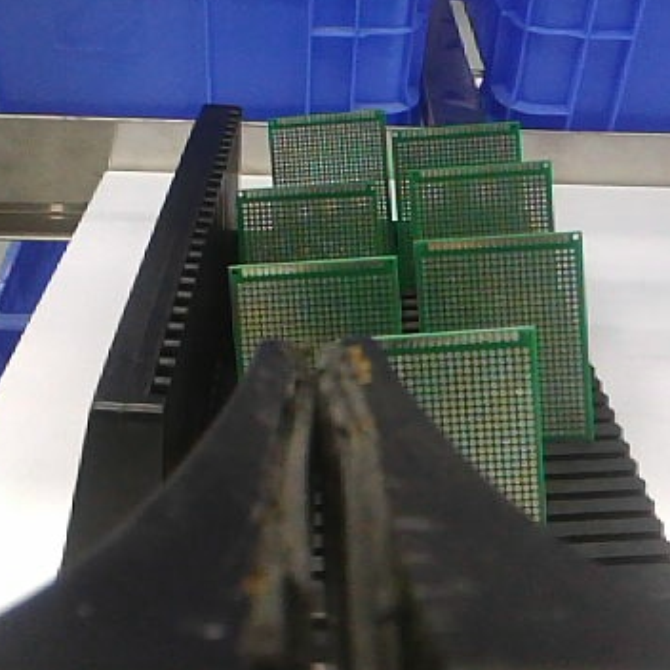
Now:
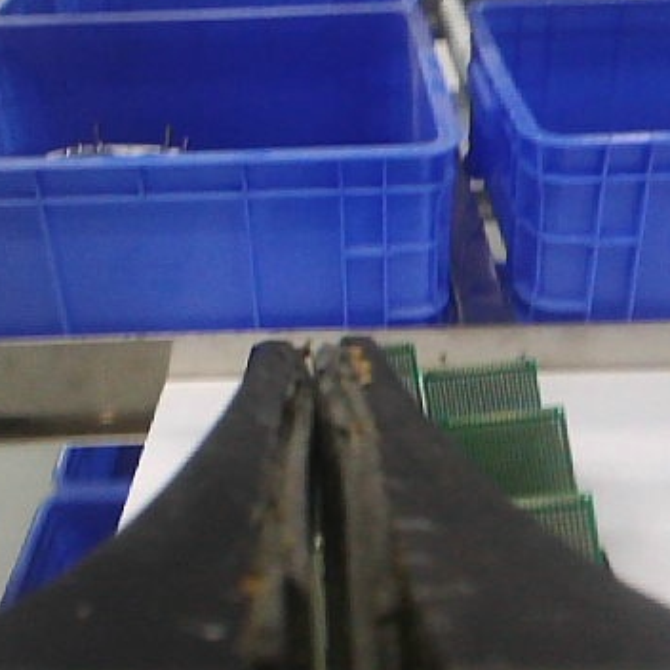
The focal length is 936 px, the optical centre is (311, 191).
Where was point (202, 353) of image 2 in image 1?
[147, 140]
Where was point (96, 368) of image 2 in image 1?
[29, 149]
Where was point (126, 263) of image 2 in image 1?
[66, 29]
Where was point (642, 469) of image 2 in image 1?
[615, 271]
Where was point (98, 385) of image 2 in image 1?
[31, 169]
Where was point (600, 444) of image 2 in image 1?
hidden
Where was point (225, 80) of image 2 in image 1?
out of view
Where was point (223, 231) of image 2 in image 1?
out of view
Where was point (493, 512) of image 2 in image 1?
on the gripper
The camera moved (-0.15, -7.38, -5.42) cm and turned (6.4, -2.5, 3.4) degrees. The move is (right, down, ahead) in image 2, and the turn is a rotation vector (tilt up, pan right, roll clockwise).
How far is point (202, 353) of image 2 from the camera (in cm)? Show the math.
In image 1: (147, 140)
Lens distortion: small
Corrected for the turn = (147, 140) rotated by (-6.4, 2.5, -3.4) degrees = (189, 253)
Parallax in y = 253 - 353 = -100 px
Pixels from centre = 253 - 191 = 62 px
Depth = (focal length * move down - pixels from centre * move ahead) / parallax = (936 * (-7.38) - 62 * (-5.42)) / (-100) = (-6907.68 - (-336.04)) / (-100) = -6571.64 / (-100) = 65.7 cm
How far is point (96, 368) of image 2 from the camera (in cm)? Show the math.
In image 1: (29, 149)
Lens distortion: small
Corrected for the turn = (29, 149) rotated by (-6.4, 2.5, -3.4) degrees = (74, 269)
Parallax in y = 269 - 368 = -99 px
Pixels from centre = 269 - 191 = 78 px
Depth = (focal length * move down - pixels from centre * move ahead) / parallax = (936 * (-7.38) - 78 * (-5.42)) / (-99) = (-6907.68 - (-422.76)) / (-99) = -6484.92 / (-99) = 65.5 cm
